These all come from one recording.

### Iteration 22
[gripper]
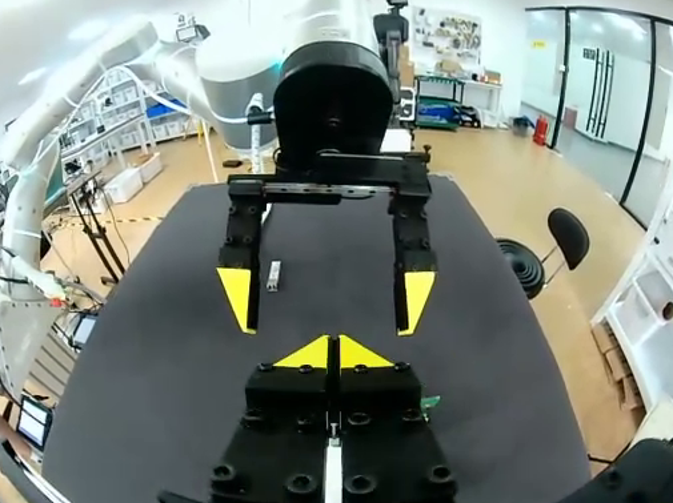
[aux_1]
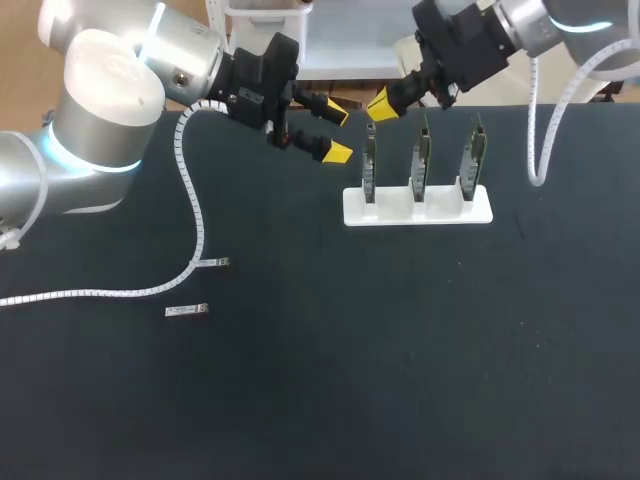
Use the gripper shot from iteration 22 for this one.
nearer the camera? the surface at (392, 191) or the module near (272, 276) the surface at (392, 191)
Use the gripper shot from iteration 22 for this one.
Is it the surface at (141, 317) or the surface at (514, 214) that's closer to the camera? the surface at (141, 317)

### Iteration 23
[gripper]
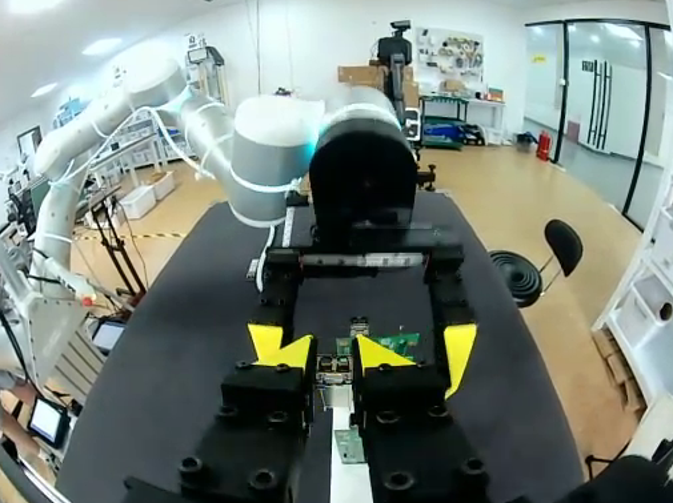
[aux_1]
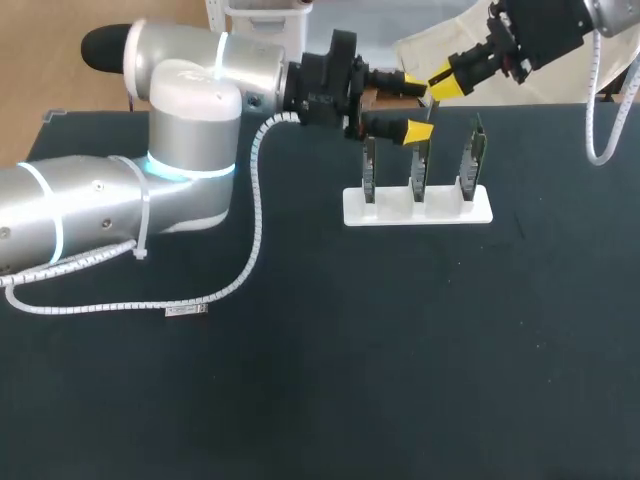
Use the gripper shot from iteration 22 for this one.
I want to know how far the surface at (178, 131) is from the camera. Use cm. ~354.6 cm

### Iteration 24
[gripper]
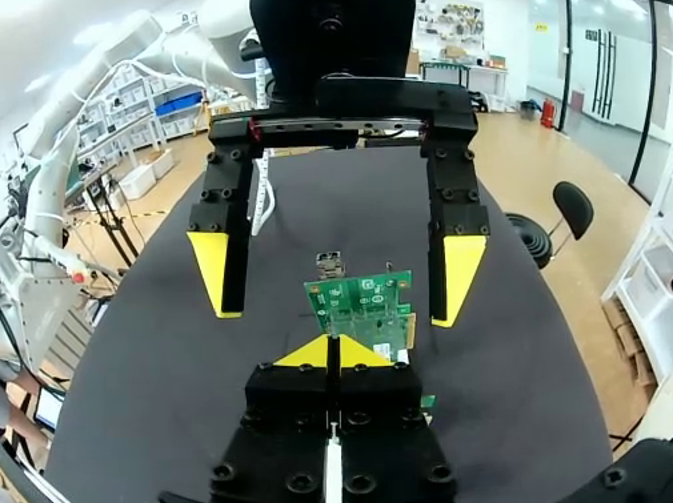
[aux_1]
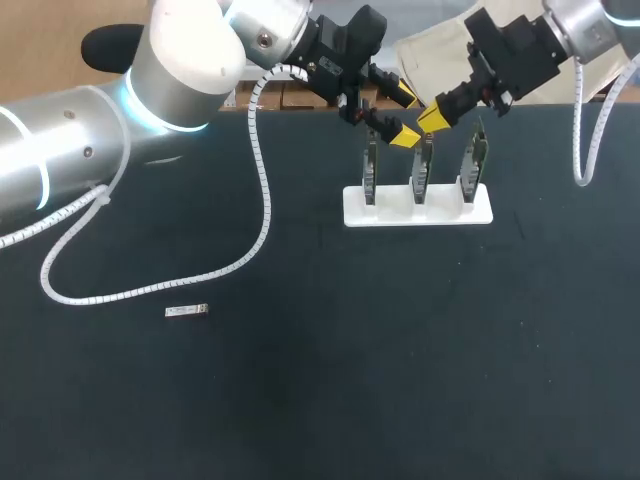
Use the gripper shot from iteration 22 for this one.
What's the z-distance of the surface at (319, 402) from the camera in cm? ~7.3 cm
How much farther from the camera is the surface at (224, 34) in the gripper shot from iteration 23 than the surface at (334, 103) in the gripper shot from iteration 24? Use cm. 276.2 cm
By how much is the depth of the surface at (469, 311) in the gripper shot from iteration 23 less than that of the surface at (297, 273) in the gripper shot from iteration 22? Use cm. 27.3 cm
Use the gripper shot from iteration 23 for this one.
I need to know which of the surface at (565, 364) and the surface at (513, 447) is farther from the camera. the surface at (565, 364)
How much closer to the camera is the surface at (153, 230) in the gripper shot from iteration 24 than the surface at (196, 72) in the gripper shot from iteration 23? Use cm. 118.7 cm
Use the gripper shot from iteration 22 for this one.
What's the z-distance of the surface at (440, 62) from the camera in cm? ~312.0 cm
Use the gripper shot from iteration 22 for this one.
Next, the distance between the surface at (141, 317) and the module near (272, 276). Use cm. ~22.3 cm
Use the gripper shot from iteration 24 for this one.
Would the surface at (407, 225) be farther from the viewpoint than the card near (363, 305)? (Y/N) Y
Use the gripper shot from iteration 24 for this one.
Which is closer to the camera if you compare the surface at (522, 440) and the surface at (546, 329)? the surface at (522, 440)
